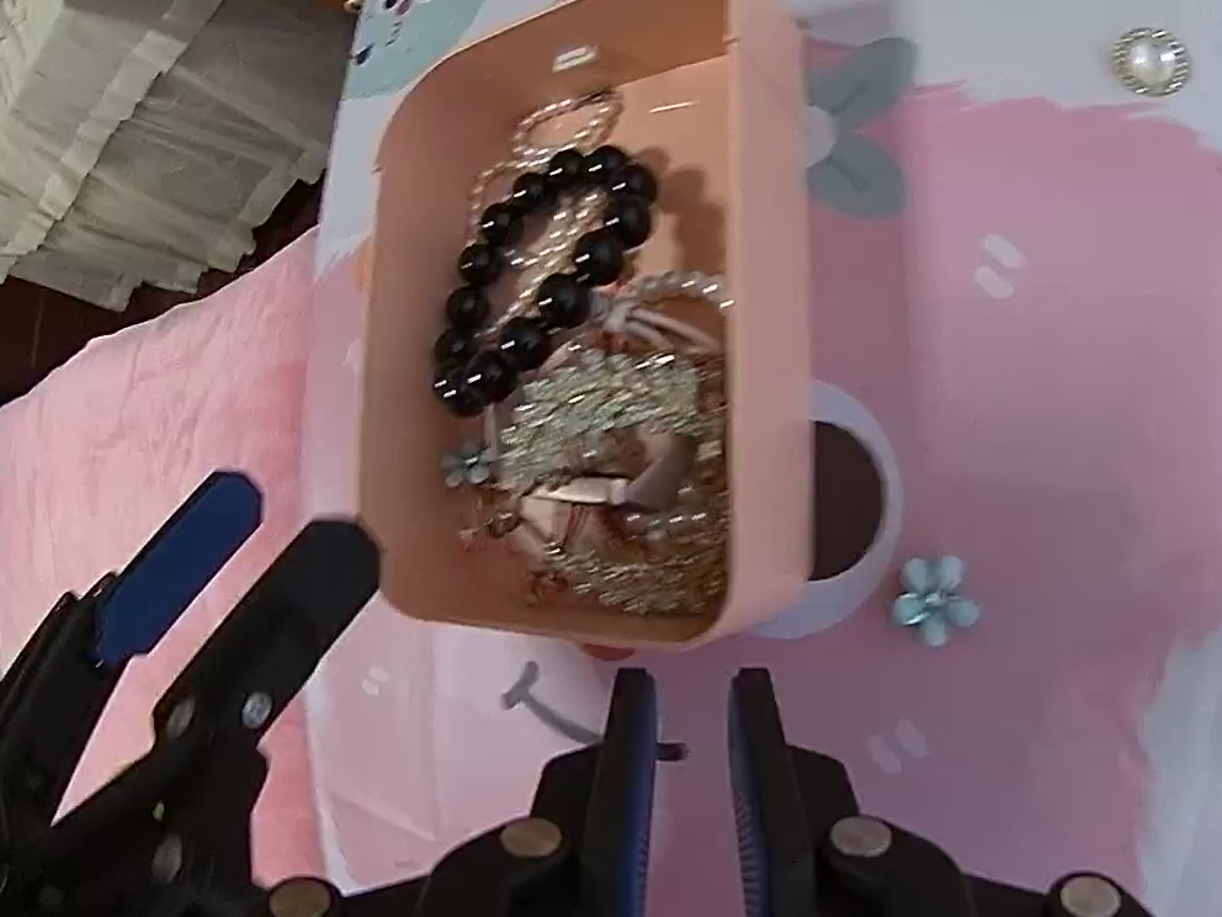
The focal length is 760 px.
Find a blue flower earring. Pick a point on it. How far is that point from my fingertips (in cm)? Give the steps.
Where the fingertips would meet: at (696, 702), depth ≈ 12.9 cm
Blue flower earring: at (934, 592), depth ≈ 17.9 cm
Forward = object depth - fingertip depth = 17.9 - 12.9 = 5.0 cm
Right of the fingertips ≈ 5.9 cm
Down from the fingertips ≈ -1.2 cm
Distance = √(forward² + right² + down²) = √(5.0² + 5.9² + (-1.2)²) = 7.8 cm
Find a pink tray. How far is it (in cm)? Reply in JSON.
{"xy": [761, 164], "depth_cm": 16.8}
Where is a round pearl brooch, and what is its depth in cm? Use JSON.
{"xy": [1149, 62], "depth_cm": 15.1}
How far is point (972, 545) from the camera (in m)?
0.175
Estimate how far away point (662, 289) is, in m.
0.207
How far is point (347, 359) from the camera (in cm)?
29.5
